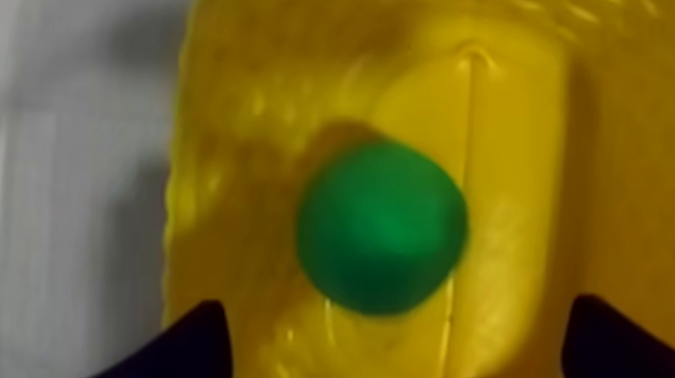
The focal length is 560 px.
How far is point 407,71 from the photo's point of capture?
0.274m

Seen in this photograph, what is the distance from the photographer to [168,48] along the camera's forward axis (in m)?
0.307

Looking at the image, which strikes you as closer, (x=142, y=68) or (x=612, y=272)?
(x=612, y=272)

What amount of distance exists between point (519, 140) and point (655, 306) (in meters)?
0.109

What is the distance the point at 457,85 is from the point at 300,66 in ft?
0.261

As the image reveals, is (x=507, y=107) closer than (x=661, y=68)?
No

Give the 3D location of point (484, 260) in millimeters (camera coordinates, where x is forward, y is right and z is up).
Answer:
(267, 73, -35)

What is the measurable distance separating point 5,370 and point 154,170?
200 mm

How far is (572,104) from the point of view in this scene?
10.10 inches

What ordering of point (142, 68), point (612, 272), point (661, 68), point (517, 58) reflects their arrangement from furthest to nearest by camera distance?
point (142, 68) > point (517, 58) > point (612, 272) > point (661, 68)

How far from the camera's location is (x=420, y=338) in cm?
27.3

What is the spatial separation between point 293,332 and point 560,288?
5.31 inches

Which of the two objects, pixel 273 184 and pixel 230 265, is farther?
pixel 273 184

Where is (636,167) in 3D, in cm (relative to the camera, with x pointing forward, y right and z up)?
(21.2, 12.7, 1.0)

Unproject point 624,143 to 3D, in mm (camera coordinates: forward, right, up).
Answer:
(224, 127, 21)

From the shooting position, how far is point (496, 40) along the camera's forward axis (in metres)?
0.263

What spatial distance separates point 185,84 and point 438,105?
0.137m

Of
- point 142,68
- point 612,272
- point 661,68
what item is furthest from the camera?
point 142,68

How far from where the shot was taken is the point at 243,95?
0.215 metres

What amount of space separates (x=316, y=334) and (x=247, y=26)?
6.16 inches

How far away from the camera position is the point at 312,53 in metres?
0.248

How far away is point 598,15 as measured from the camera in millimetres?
213

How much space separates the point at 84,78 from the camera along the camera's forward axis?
322mm
